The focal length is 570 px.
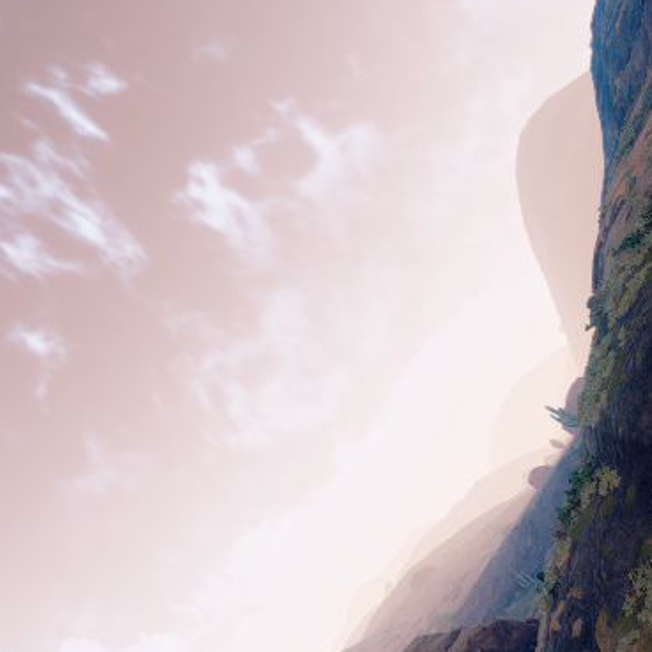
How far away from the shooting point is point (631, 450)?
14.3m

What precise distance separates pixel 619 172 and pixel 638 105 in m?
5.48

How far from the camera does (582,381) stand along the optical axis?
74390 mm

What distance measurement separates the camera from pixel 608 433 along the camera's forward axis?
15.4 meters

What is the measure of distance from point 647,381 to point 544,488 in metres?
52.6

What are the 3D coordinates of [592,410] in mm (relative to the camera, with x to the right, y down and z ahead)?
(7733, 2571, 16574)

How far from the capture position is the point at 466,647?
19.6 m

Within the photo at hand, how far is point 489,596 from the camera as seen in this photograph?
62168 mm

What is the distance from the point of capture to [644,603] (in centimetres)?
1187

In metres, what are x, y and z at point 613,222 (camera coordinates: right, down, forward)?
(13.38, -4.59, 27.44)

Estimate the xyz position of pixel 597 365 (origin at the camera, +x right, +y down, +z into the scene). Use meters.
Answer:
(8.43, 1.38, 17.86)

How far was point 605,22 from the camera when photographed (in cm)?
5244

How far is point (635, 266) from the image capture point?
17.5m

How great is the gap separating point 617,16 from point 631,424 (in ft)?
144

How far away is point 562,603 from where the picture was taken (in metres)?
15.1

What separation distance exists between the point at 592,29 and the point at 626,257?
47.8 metres

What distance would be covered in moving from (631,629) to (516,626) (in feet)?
30.4

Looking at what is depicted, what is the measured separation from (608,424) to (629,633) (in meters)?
5.59
